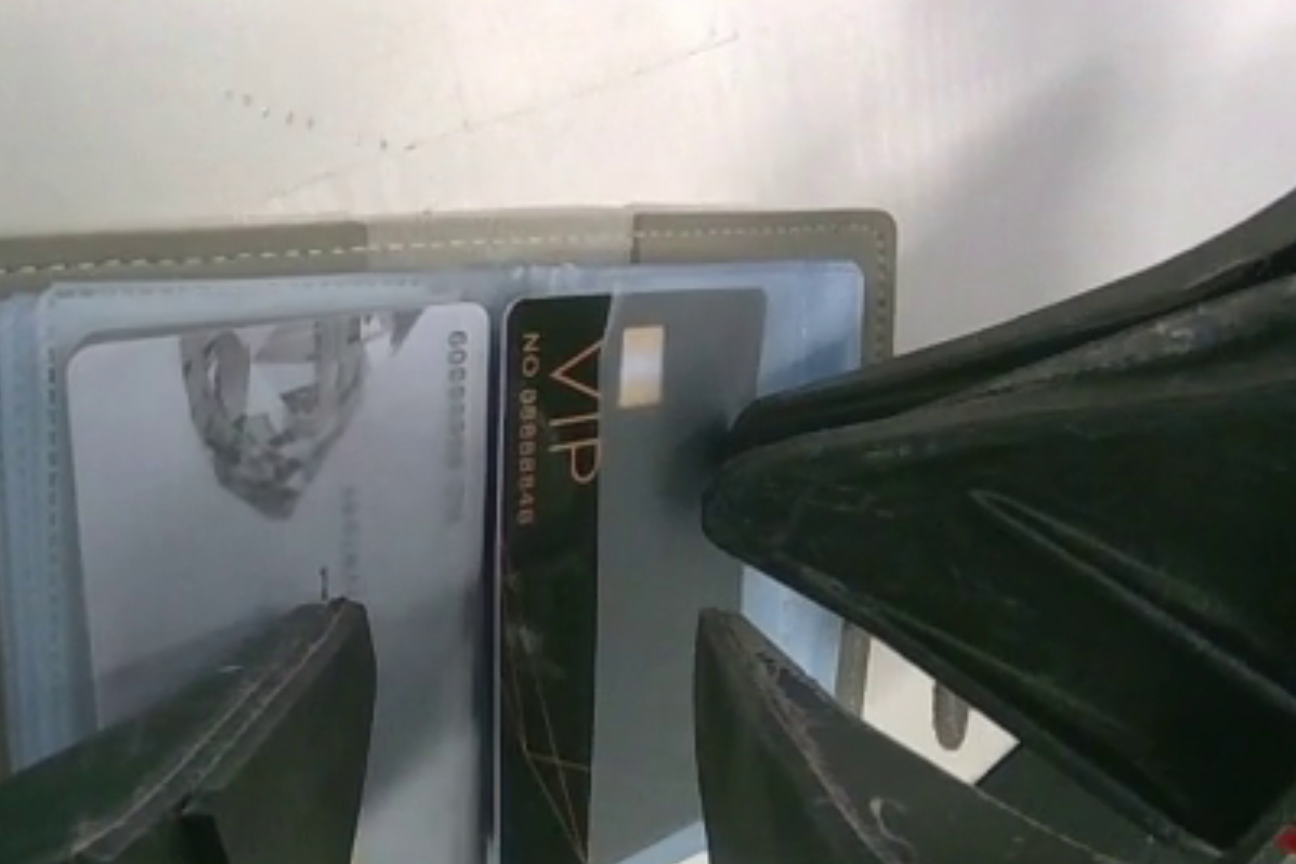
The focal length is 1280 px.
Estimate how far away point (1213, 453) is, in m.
0.149
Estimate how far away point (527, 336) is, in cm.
16.6
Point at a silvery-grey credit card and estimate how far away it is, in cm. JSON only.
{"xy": [622, 388], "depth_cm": 17.9}
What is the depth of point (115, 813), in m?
0.082
